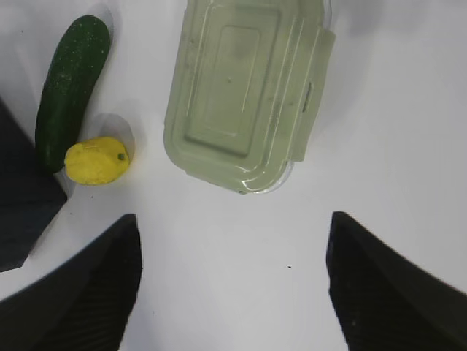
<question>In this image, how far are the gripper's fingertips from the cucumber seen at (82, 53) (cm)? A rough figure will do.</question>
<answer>The gap between the jaw tips and the cucumber seen at (82, 53) is about 29 centimeters.</answer>
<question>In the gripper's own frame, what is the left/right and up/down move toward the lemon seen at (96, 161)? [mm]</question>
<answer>The sideways and vertical offset from the gripper's axis to the lemon seen at (96, 161) is 119 millimeters to the left and 61 millimeters down.</answer>
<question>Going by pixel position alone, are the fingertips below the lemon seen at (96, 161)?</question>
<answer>Yes.</answer>
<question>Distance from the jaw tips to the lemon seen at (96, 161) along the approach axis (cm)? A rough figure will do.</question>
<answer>Projected onto the approach axis, the distance from the fingertips to the lemon seen at (96, 161) comes to 20 centimeters.</answer>
